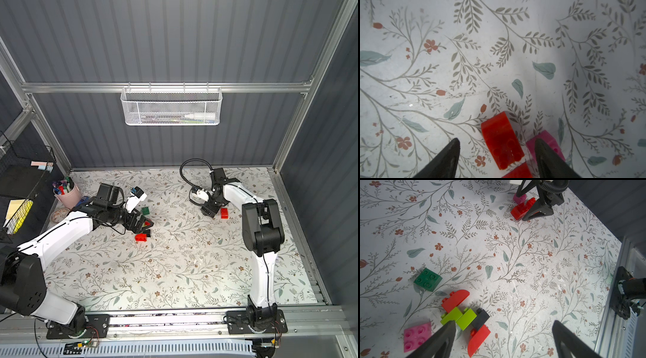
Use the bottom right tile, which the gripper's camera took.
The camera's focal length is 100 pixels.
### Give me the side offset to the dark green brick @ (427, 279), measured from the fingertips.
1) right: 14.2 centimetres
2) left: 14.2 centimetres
2

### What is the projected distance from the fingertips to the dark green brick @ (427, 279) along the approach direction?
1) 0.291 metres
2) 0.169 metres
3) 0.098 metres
3

